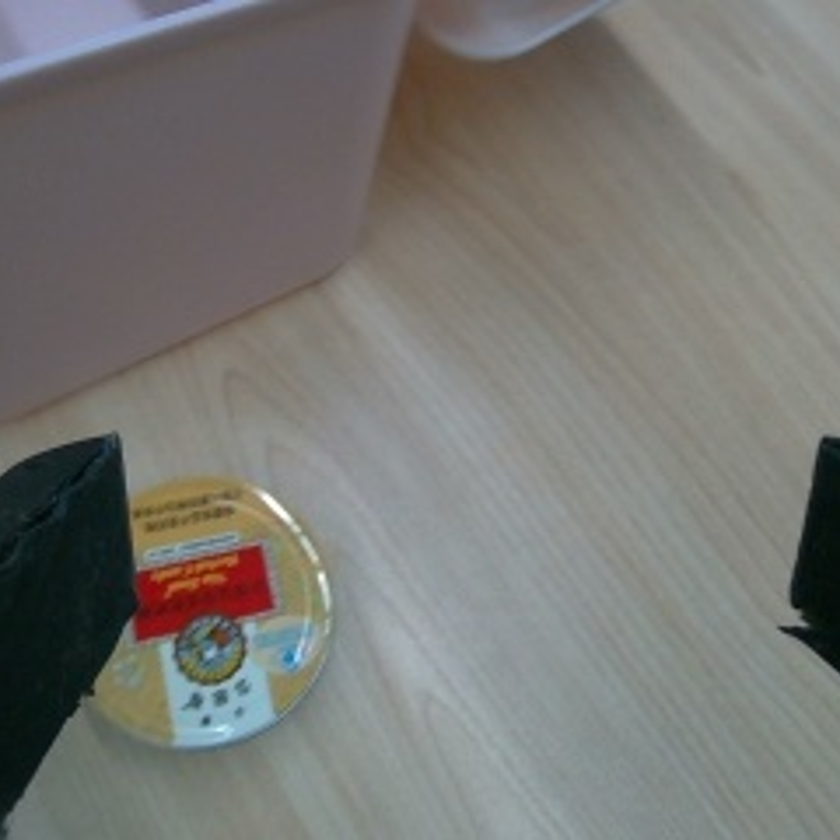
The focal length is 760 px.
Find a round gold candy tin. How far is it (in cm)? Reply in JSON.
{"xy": [211, 670], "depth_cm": 19.2}
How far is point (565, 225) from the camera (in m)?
0.295
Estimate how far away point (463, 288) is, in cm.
27.5
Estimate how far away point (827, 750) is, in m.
0.234
